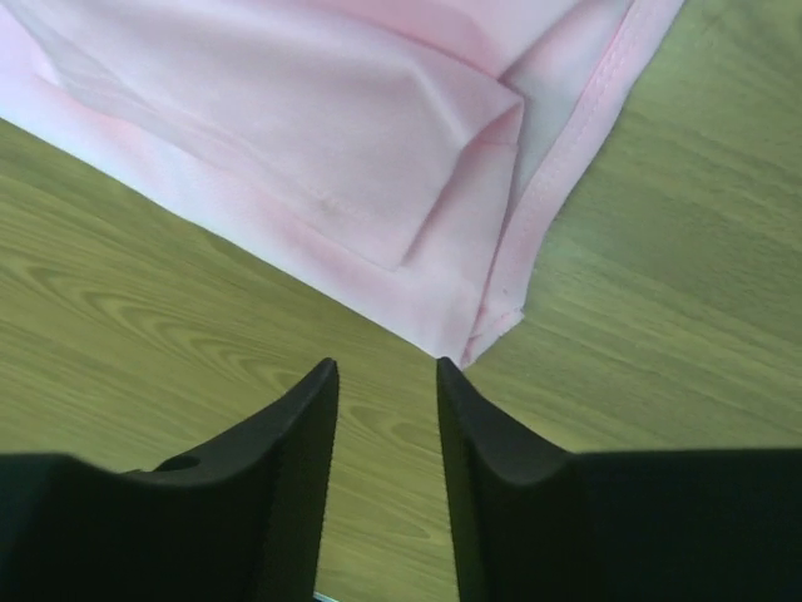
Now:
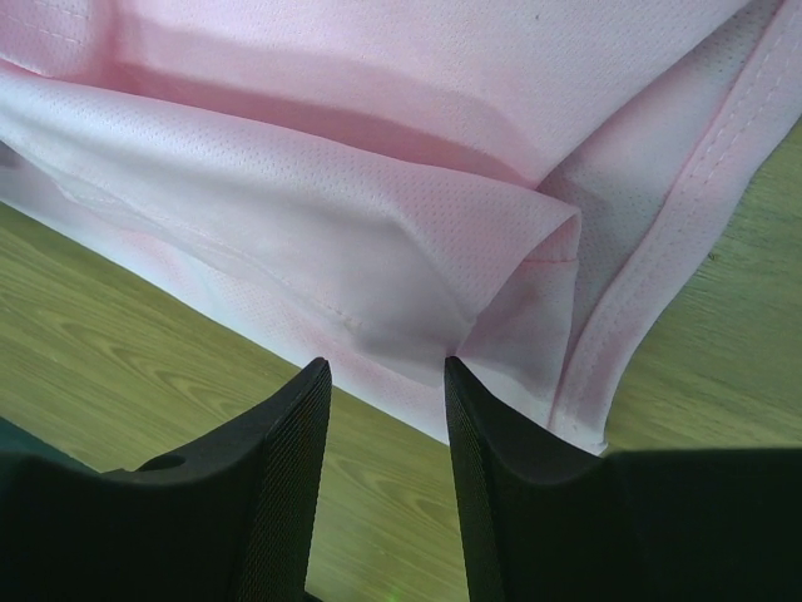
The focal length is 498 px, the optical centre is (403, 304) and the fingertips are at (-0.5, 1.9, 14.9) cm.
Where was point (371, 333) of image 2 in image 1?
[345, 213]
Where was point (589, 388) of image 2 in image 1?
[517, 256]
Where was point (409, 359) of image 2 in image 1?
[374, 238]
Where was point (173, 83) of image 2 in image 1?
out of view
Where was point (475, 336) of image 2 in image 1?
[437, 210]
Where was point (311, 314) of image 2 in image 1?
[290, 197]
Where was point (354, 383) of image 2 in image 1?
[314, 276]
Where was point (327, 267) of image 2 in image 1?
[319, 145]
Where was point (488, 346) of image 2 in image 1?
[443, 222]
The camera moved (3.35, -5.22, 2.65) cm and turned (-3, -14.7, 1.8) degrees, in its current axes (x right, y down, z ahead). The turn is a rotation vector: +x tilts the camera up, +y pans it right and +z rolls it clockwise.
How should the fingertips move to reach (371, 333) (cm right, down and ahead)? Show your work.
Same point in image 1: (345, 213)
Lens distortion: small
With the camera's turn undone = (345, 213) rotated by (3, 14.7, -1.8) degrees = (470, 185)
Disparity in y = 185 − 333 = -148 px
Pixels from centre = 185 − 304 = -119 px
Depth = (focal length × move down − pixels from centre × move ahead) ÷ disparity = (498 × (-5.22) − (-119) × 2.65) ÷ (-148) = (-2599.56 − (-315.35)) ÷ (-148) = -2284.21 ÷ (-148) = 15.4 cm
Right of the camera = (x − centre x) × depth ÷ focal length = (371 − 403) × 15.4 ÷ 498 = -1.0 cm
Down from the camera = (y − centre y) × depth ÷ focal length = (333 − 304) × 15.4 ÷ 498 = 0.9 cm
From the fingertips = (right, down, depth) − fingertips = (-1.0, 0.9, 15.4) − (-0.5, 1.9, 14.9) = (-0.5, -1.0, 0.5) cm
Between the fingers? maybe
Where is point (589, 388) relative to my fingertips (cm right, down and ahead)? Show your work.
Same point in image 1: (517, 256)
Lens distortion: small
With the camera's turn undone = (517, 256) rotated by (3, 14.7, -1.8) degrees = (662, 217)
Disparity in y = 217 − 388 = -171 px
Pixels from centre = 217 − 304 = -87 px
Depth = (focal length × move down − pixels from centre × move ahead) ÷ disparity = (498 × (-5.22) − (-87) × 2.65) ÷ (-171) = (-2599.56 − (-230.55)) ÷ (-171) = -2369.01 ÷ (-171) = 13.9 cm
Right of the camera = (x − centre x) × depth ÷ focal length = (589 − 403) × 13.9 ÷ 498 = 5.2 cm
Down from the camera = (y − centre y) × depth ÷ focal length = (388 − 304) × 13.9 ÷ 498 = 2.3 cm
From the fingertips = (right, down, depth) − fingertips = (5.2, 2.3, 13.9) − (-0.5, 1.9, 14.9) = (5.7, 0.4, -1.0) cm
Between the fingers? no
